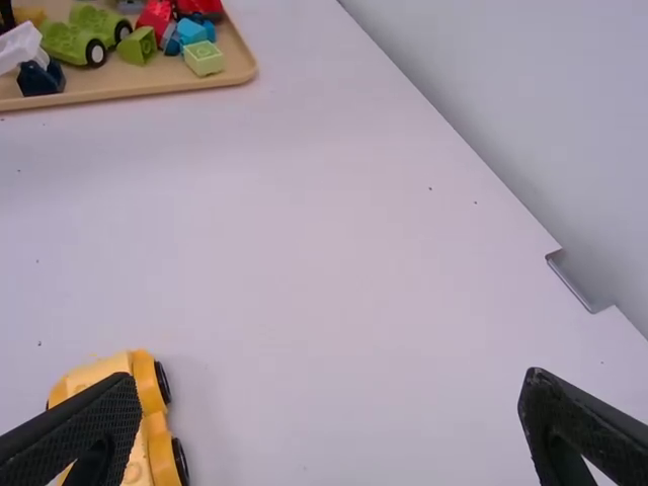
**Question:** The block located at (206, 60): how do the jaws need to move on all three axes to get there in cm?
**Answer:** Shift 13.5cm to the left, 6.9cm up and 41.2cm forward.

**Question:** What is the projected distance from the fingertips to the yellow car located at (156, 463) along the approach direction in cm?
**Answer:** 6.2cm.

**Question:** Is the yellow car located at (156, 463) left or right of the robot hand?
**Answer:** Left, that's it.

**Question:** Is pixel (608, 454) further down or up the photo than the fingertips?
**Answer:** Pixel (608, 454) is further down in the photo.

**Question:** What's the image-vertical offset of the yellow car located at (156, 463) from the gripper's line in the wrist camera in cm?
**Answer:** Approximately 11.4cm down.

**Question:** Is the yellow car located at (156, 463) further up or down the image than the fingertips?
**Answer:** The yellow car located at (156, 463) is further down in the image.

